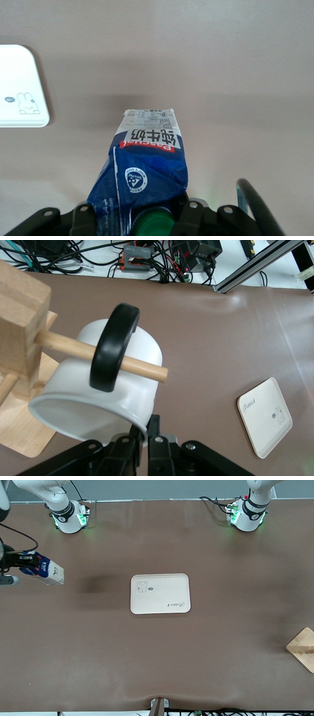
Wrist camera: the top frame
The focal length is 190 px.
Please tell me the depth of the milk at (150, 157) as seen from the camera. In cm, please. I'd say 13.4 cm.
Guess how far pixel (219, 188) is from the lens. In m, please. It's roughly 0.625 m from the lens.
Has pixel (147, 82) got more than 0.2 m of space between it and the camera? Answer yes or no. Yes
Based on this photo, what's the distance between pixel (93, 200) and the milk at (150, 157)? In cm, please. Somewhere around 4.5 cm.
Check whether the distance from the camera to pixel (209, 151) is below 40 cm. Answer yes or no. No
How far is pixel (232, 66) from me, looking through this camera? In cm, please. I'd say 46.6 cm.
